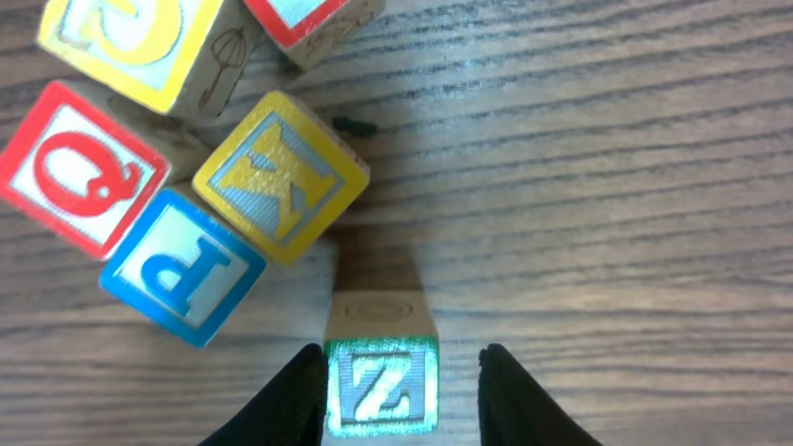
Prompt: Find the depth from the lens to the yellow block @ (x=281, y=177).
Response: about 3.7 inches

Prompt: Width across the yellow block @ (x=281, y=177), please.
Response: about 1.2 inches

